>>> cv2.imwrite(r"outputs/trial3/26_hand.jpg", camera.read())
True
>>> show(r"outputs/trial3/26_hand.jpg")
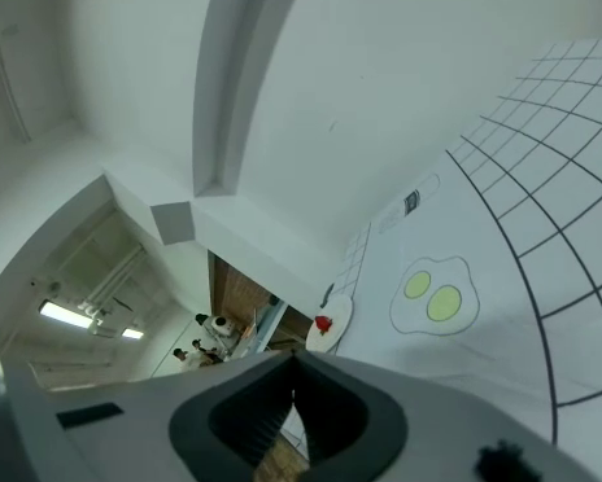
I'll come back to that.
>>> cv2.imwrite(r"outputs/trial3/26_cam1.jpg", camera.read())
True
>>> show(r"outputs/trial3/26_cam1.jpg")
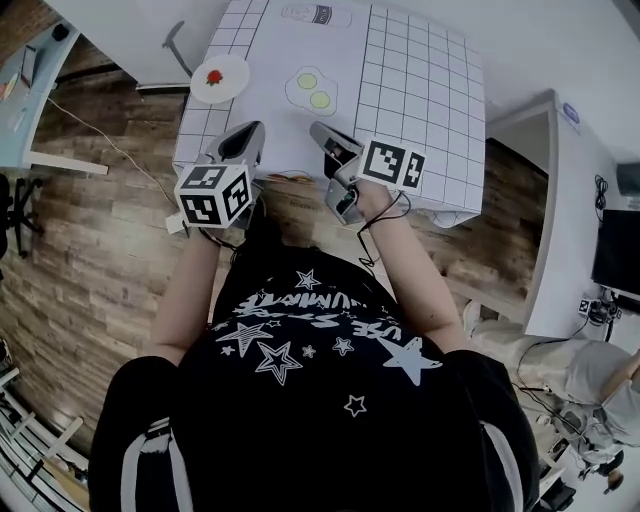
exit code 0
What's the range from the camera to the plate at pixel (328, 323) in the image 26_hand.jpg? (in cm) 41.3
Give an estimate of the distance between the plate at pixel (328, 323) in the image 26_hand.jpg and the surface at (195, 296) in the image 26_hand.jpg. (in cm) 268.8
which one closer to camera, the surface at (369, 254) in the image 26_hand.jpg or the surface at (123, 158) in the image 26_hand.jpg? surface at (369, 254) in the image 26_hand.jpg
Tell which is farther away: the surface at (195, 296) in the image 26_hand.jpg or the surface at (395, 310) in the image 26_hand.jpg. surface at (195, 296) in the image 26_hand.jpg
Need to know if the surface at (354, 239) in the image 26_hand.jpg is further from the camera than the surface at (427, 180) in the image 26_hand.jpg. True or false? true
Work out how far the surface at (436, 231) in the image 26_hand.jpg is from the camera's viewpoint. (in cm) 28.2
